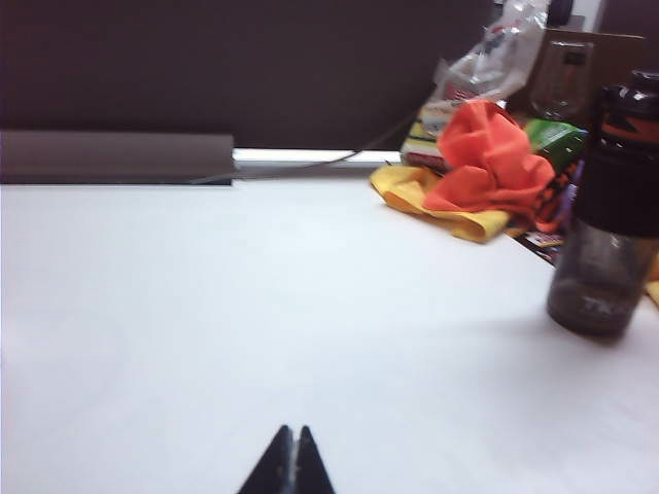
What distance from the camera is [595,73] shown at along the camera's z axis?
2.287 feet

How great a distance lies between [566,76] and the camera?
0.704 metres

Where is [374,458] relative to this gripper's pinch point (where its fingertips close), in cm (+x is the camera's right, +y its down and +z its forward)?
(3.2, 9.1, 18.8)

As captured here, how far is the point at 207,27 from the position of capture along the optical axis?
0.703 meters

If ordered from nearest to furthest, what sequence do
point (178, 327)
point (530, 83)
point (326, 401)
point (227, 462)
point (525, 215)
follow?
point (227, 462) < point (326, 401) < point (178, 327) < point (525, 215) < point (530, 83)

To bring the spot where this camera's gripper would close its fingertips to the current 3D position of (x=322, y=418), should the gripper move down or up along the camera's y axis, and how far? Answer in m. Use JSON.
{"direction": "down", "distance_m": 0.077}

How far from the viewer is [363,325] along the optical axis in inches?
15.85

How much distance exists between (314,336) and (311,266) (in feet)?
0.390

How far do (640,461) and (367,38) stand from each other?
2.200 ft

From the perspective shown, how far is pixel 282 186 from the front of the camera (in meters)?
0.708

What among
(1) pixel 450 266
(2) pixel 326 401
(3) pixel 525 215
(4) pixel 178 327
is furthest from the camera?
(3) pixel 525 215

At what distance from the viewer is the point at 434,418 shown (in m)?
0.314

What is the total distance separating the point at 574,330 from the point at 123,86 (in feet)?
2.281

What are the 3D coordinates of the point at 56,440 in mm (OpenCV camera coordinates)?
(-168, 117, 282)

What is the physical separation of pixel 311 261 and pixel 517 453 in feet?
0.899

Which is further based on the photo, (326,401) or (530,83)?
(530,83)

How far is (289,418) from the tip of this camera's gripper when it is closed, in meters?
0.226

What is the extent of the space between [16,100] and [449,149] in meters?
0.646

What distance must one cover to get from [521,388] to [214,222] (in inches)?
15.42

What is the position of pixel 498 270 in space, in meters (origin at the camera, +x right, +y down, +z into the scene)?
(0.176, 0.027, 0.506)

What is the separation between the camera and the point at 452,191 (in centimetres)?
64.0

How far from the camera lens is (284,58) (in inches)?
29.28

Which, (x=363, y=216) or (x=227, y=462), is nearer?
(x=227, y=462)

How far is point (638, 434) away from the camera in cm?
31.0

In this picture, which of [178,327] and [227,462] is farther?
[178,327]

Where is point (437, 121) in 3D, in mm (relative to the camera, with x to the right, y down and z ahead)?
(153, -186, 705)

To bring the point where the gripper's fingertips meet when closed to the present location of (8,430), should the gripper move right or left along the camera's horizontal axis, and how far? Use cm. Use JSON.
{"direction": "left", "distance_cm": 19.1}
